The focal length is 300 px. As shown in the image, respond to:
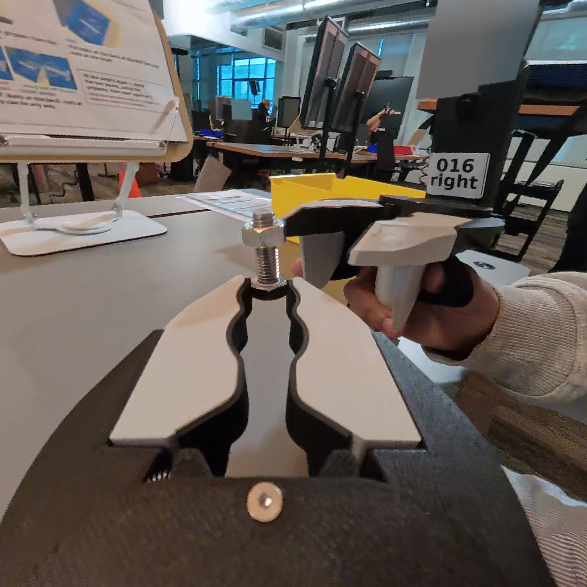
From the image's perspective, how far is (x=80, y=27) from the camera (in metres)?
0.366

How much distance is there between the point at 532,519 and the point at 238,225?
56.8 cm

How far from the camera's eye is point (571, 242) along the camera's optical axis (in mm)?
1707

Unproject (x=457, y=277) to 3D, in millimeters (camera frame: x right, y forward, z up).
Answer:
(90, 175, 8)

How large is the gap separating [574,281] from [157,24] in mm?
625

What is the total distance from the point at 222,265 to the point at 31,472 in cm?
38.2

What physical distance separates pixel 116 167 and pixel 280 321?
539.6 cm

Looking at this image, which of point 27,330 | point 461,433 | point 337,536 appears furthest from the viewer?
point 27,330

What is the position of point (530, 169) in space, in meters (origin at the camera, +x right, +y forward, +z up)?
(3.035, 4.185, 1.598)

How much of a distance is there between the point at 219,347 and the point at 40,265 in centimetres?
40.8

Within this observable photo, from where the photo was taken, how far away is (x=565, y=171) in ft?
16.414

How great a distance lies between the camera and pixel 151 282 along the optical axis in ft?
1.166

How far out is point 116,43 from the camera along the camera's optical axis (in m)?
0.398

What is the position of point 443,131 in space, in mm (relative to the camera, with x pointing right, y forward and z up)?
(102, 218, 112)

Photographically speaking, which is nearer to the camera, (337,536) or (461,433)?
(337,536)

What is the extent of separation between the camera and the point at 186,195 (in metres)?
0.780

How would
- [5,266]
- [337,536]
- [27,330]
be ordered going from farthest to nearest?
[5,266], [27,330], [337,536]

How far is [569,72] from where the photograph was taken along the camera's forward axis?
4.137 ft

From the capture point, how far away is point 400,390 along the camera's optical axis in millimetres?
76

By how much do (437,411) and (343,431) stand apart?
24 mm

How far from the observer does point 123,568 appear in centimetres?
4.0

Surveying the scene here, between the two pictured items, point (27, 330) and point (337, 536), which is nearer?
point (337, 536)
